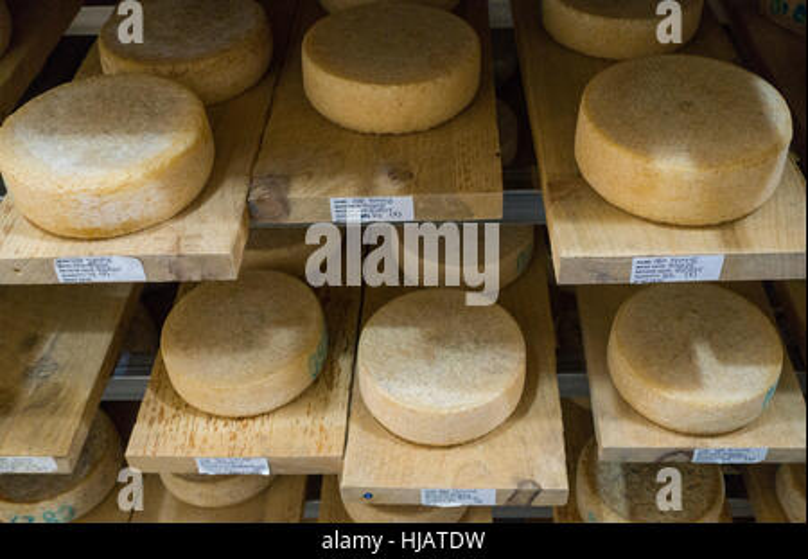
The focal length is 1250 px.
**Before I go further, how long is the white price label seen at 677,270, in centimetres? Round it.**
9cm

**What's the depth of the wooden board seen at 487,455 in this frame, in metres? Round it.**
1.52m

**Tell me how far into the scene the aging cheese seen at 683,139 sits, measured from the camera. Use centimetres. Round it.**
132cm

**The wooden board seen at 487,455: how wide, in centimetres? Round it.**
30cm

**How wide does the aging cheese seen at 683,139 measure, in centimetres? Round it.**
22cm

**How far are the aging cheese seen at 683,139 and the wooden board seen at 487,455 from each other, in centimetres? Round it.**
45cm

